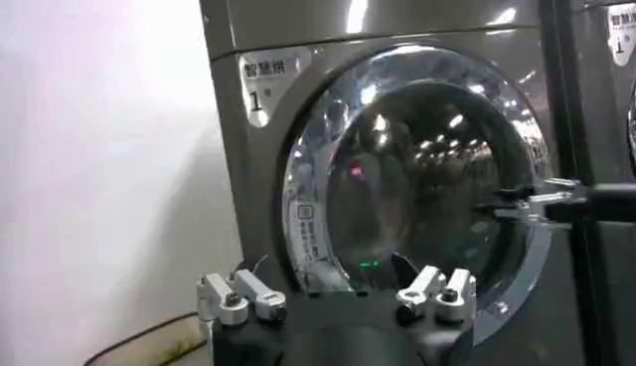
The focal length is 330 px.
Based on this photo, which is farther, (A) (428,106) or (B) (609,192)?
(A) (428,106)

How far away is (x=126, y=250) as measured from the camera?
120.0cm

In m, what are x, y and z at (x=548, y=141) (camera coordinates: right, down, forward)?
(0.508, -0.101, 0.722)

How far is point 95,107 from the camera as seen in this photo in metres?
1.20

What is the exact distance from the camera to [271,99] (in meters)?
0.55

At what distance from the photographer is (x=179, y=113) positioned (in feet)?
4.23

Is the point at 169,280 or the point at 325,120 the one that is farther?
the point at 169,280

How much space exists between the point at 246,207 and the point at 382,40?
0.38m

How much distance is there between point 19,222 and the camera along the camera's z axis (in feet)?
3.65

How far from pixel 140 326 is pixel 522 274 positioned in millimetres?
1235

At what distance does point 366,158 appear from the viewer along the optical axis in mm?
609

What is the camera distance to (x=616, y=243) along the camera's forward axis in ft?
2.33

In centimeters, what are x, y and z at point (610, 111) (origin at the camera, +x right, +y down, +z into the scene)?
(64.6, -16.7, 72.1)

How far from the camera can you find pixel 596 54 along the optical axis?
702 millimetres

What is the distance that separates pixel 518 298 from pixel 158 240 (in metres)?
1.16

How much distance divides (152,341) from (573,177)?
124.3cm

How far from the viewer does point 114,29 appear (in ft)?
4.04

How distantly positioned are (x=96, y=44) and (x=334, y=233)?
1229 mm

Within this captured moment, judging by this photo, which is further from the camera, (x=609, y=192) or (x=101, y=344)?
(x=101, y=344)

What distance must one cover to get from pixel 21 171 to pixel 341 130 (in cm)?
120.8

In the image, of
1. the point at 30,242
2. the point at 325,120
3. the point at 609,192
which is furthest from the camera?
the point at 30,242

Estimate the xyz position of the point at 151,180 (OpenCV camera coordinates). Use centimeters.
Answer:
(-63.6, -2.6, 124.2)

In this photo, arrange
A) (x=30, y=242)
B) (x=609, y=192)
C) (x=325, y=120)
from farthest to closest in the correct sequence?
(x=30, y=242) > (x=325, y=120) > (x=609, y=192)
